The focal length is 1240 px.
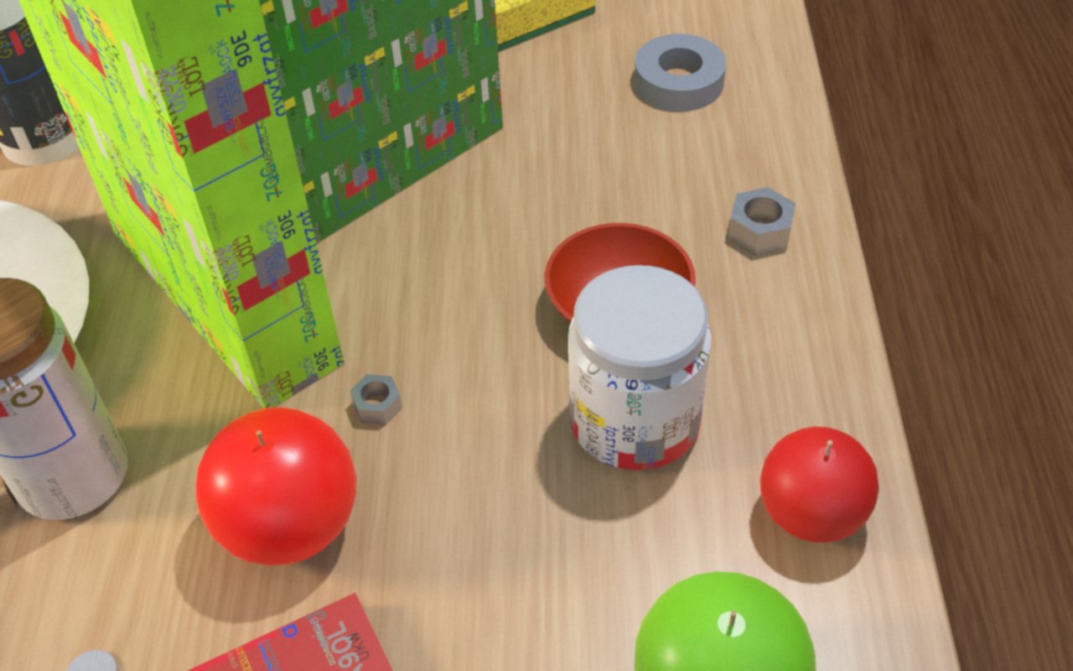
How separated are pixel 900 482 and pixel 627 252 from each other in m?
0.220

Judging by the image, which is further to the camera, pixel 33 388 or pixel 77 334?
pixel 77 334

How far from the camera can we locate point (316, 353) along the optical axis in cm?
72.8

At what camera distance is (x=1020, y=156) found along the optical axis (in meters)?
2.128

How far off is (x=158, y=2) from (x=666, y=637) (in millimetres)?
351

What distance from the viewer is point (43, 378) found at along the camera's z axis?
0.605 meters

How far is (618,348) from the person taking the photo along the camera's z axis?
63.0 centimetres

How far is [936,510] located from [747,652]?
123.1cm

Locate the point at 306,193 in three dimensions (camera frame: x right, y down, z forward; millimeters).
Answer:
(-145, -89, 783)

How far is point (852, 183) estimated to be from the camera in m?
2.098

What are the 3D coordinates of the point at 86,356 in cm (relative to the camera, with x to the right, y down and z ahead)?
(-27.5, 1.3, 76.2)

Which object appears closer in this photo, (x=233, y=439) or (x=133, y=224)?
(x=233, y=439)

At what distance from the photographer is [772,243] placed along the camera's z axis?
0.794m

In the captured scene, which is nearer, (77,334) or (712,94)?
(77,334)

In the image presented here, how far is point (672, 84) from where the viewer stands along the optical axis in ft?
2.894

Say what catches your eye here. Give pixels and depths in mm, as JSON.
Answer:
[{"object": "jar", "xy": [638, 366], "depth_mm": 625}, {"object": "nut", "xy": [372, 389], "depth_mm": 731}]

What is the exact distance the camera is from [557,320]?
0.769 m

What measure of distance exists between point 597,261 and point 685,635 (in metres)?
0.296
